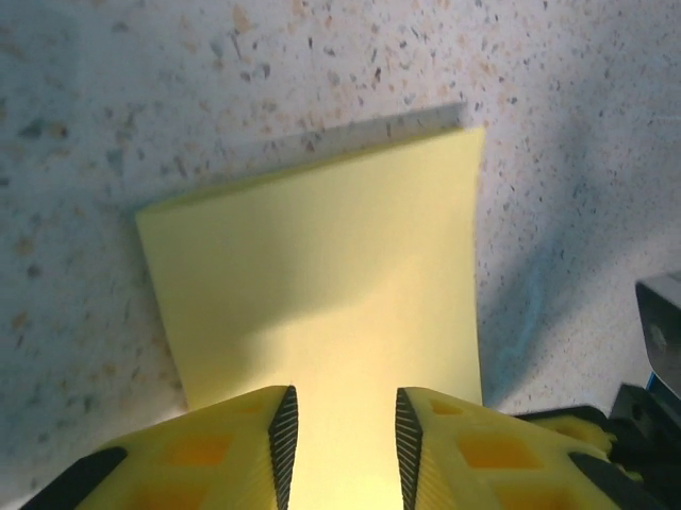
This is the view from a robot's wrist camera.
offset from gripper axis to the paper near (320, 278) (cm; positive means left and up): [0.7, 1.9]
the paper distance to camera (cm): 10.6
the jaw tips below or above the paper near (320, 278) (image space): below
